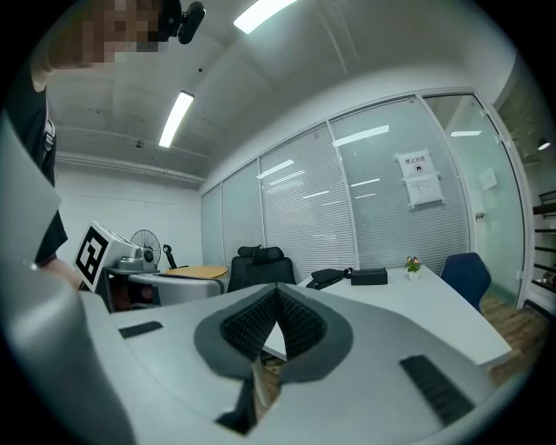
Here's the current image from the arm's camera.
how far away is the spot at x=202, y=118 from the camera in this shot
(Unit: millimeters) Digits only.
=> 2032
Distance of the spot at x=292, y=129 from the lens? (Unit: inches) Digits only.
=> 58.0
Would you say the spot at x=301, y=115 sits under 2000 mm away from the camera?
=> yep
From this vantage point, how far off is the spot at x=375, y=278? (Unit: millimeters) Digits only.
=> 670
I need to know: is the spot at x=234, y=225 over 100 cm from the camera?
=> yep
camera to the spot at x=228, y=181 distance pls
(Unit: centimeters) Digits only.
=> 226.9
